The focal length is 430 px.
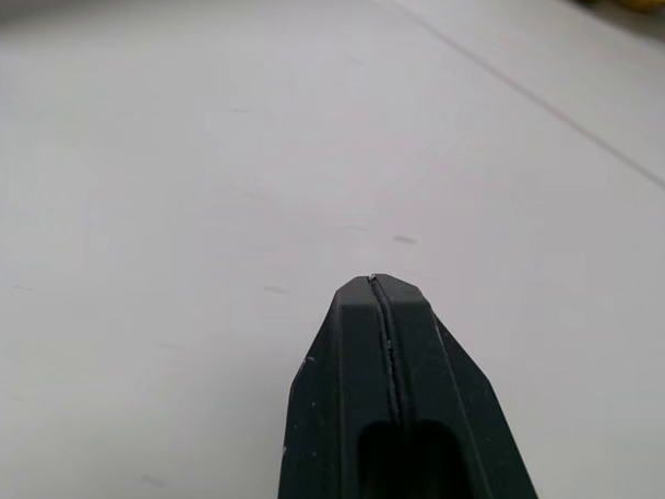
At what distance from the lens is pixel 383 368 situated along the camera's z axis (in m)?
0.063

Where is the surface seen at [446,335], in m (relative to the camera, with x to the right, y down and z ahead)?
(0.019, 0.014, 0.071)

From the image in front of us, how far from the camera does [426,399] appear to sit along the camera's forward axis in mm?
59

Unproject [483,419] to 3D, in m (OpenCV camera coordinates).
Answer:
(0.021, 0.024, 0.060)

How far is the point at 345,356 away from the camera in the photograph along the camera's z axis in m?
0.064

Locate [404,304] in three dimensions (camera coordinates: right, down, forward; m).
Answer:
(0.012, 0.009, 0.072)

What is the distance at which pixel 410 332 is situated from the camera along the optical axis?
0.067 metres

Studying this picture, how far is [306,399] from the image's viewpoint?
0.208ft

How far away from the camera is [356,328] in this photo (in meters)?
0.068

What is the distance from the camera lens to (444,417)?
0.058 meters

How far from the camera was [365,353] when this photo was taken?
6.5cm

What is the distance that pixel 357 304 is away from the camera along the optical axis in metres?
0.073
